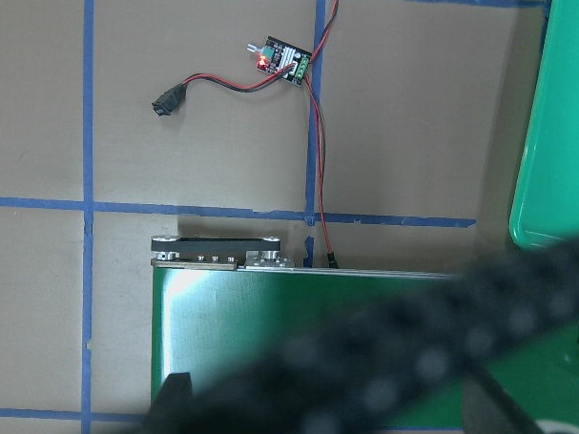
Question: From the camera's point of view, how much farther is the spot at <164, 175> than the spot at <343, 408>? A rough figure will do.
Answer: Approx. 363 mm.

Question: depth from camera for the spot at <407, 116>
A rough figure will do.
Answer: Approx. 480 mm.

Question: Where along the depth axis is the spot at <167, 307>, counting from the camera? A rough figure will do.
Answer: Approx. 418 mm.

Question: Depth estimate for the spot at <269, 240>, please. A rough figure will do.
Answer: Approx. 448 mm.

Question: What is the direct line distance between the spot at <309, 248> and the spot at <167, 307>? A rough figure will do.
Answer: Approx. 162 mm.

Question: How far into the scene is the spot at <309, 248>, counting from the camera? A rough figure will do.
Answer: Approx. 487 mm.

Question: What distance separates the spot at <173, 282> from the camera? A rough figure will do.
Answer: Approx. 416 mm.

